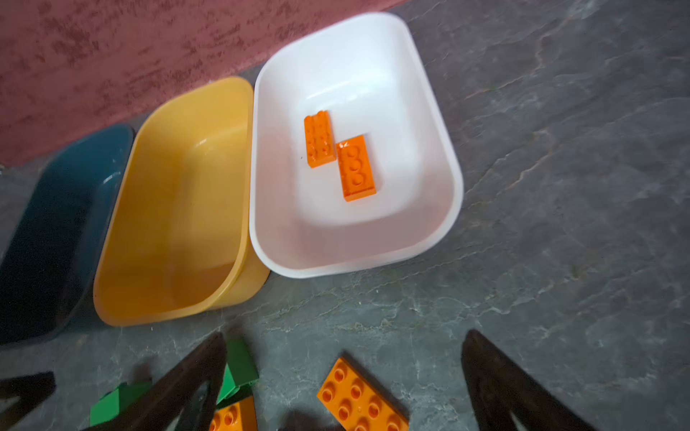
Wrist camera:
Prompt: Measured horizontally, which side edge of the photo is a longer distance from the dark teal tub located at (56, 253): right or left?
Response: right

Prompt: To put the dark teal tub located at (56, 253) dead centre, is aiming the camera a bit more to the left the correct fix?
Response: yes

